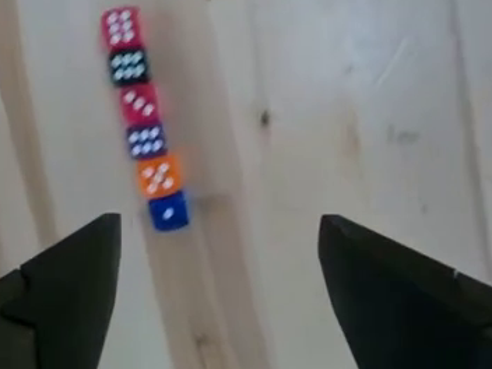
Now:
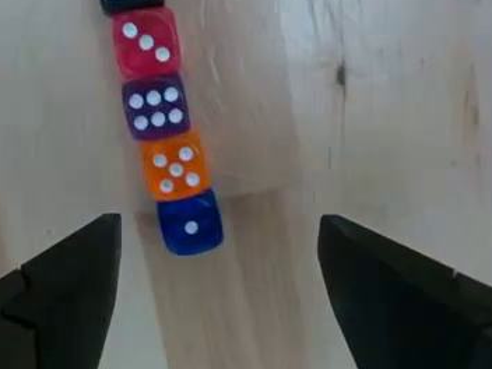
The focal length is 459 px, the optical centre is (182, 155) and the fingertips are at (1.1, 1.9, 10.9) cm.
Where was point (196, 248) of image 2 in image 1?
[172, 225]
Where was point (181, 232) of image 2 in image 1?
[162, 216]
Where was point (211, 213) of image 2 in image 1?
[181, 204]
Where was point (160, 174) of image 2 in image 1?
[148, 180]
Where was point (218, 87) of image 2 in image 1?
[186, 126]
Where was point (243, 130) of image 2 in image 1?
[203, 154]
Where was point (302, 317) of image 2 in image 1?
[249, 278]
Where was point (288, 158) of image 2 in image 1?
[234, 171]
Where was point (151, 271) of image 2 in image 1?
[146, 242]
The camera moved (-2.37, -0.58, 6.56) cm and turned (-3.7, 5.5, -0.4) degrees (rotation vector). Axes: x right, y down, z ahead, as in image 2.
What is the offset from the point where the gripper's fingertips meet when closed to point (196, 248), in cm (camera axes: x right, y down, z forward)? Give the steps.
In image 1: (172, 225)
Lens distortion: small
Without the rotation = (172, 225) rotated by (3.7, -5.5, 0.4) degrees = (128, 195)
Parallax in x = 128 - 196 = -68 px
Pixels from centre = 128 - 182 = -54 px
Depth = (focal length * move right - pixels from centre * move ahead) / parallax = (459 * (-2.37) - (-54) * 6.56) / (-68) = (-1087.83 - (-354.24)) / (-68) = -733.59 / (-68) = 10.8 cm
Right of the camera = (x - centre x) * depth / focal length = (196 - 182) * 10.8 / 459 = 0.3 cm
Down from the camera = (y - centre y) * depth / focal length = (248 - 155) * 10.8 / 459 = 2.2 cm
Offset = (right, down, depth) - fingertips = (0.3, 2.2, 10.8) - (1.1, 1.9, 10.9) = (-0.8, 0.3, -0.1) cm
Is that point where the fingertips would close? yes
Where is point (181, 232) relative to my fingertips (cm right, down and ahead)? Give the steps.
In image 1: (162, 216)
Lens distortion: small
Without the rotation = (162, 216) rotated by (3.7, -5.5, 0.4) degrees = (117, 186)
Parallax in x = 117 - 181 = -64 px
Pixels from centre = 117 - 182 = -65 px
Depth = (focal length * move right - pixels from centre * move ahead) / parallax = (459 * (-2.37) - (-65) * 6.56) / (-64) = (-1087.83 - (-426.4)) / (-64) = -661.43 / (-64) = 10.3 cm
Right of the camera = (x - centre x) * depth / focal length = (181 - 182) * 10.3 / 459 = 0.0 cm
Down from the camera = (y - centre y) * depth / focal length = (232 - 155) * 10.3 / 459 = 1.7 cm
Offset = (right, down, depth) - fingertips = (0.0, 1.7, 10.3) - (1.1, 1.9, 10.9) = (-1.1, -0.2, -0.6) cm
Is that point where the fingertips would close? yes
